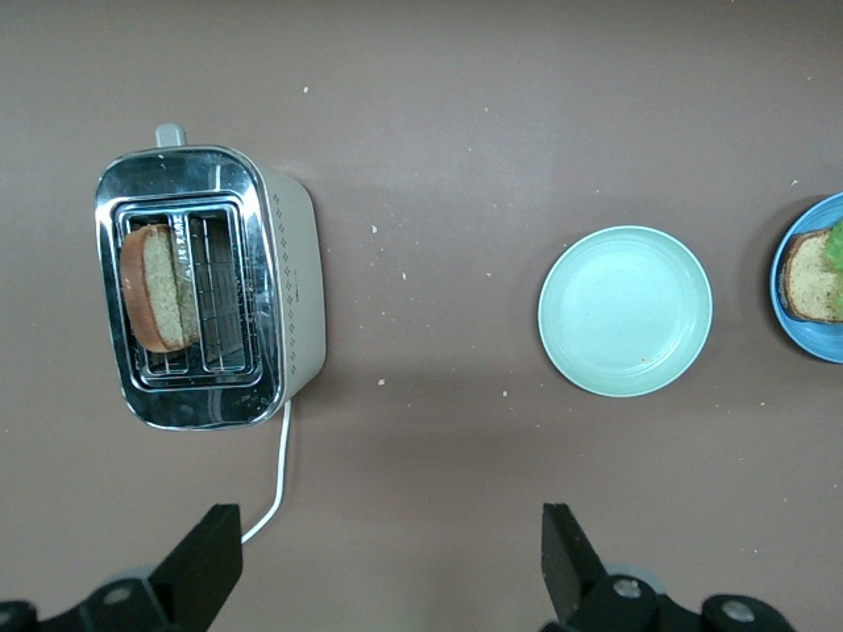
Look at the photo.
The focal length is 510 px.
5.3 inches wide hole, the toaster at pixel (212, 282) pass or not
no
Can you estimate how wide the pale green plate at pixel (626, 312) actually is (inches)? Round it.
Around 8 inches across.
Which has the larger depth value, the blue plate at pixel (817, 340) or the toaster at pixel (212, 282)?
The blue plate is further away.
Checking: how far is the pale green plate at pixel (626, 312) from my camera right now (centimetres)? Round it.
The pale green plate at pixel (626, 312) sits about 60 centimetres away.
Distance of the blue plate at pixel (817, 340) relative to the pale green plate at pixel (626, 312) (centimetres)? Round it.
They're about 22 centimetres apart.
